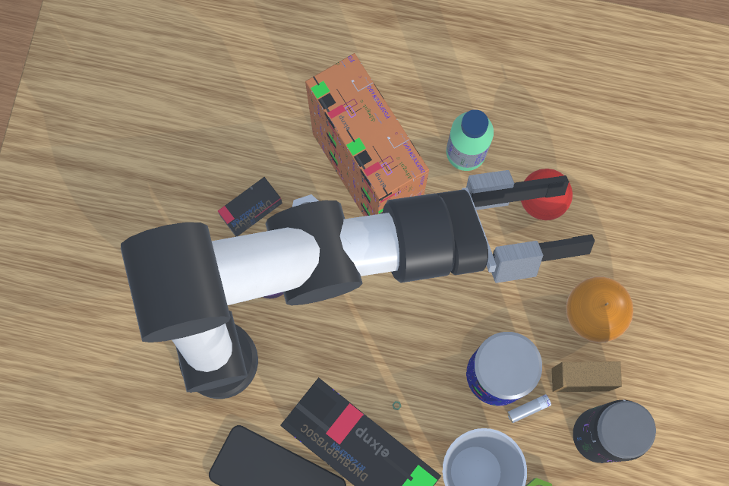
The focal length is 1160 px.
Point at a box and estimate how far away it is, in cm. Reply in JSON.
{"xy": [363, 137], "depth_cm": 122.5}
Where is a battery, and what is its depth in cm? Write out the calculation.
Location: (528, 408)
Endpoints: (508, 418), (548, 399)
Apparent size = sqrt((548 - 508)**2 + (418 - 399)**2) = 44 px
Real size ~ 5.1 cm
Distance from the camera = focal length * real size / apparent size = 1160 * 5.1 / 44 = 134.5 cm
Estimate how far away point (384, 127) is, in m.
1.227
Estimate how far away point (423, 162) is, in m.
1.219
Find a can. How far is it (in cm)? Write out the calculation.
Location: (504, 368)
Endpoints: (487, 338), (519, 398)
Apparent size = sqrt((519 - 487)**2 + (398 - 338)**2) = 68 px
Real size ~ 7.2 cm
Distance from the camera = focal length * real size / apparent size = 1160 * 7.2 / 68 = 122.8 cm
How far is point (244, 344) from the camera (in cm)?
134.0
